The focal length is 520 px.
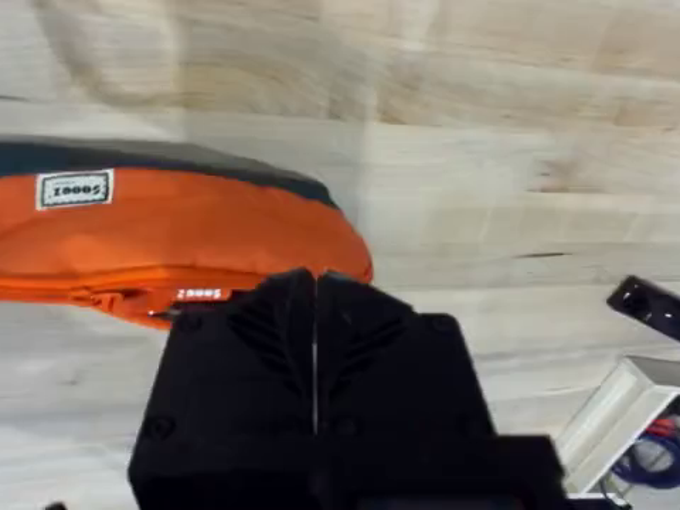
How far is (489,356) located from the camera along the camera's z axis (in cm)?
50.0

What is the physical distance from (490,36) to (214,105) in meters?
0.175

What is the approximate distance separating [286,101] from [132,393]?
253 mm

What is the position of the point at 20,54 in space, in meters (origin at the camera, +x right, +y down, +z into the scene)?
(-0.162, -0.102, 0.252)

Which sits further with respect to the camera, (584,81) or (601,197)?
(601,197)

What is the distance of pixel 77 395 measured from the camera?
1.248 feet

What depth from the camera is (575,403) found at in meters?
0.590

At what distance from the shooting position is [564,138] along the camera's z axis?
1.261ft

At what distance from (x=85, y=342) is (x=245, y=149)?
0.590 feet

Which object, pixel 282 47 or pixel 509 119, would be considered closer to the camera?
pixel 282 47

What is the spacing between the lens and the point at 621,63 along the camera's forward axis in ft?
1.193

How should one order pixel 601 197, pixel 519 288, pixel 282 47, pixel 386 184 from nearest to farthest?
pixel 282 47
pixel 386 184
pixel 601 197
pixel 519 288

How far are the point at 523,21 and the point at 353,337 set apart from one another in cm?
27.4

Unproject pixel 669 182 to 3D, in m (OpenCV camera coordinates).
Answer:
(0.270, -0.060, 0.440)

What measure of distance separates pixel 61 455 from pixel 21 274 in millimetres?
255

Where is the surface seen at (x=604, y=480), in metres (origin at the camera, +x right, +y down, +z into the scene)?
(0.328, 0.282, 0.667)

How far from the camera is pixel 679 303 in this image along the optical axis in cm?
51.3

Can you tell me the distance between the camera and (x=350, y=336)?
138mm

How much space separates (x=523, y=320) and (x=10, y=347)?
0.417 m

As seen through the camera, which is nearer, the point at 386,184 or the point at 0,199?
the point at 0,199

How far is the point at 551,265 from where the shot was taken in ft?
1.491

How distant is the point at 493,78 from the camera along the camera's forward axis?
340mm

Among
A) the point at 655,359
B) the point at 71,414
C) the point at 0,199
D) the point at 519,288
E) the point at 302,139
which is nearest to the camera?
the point at 0,199
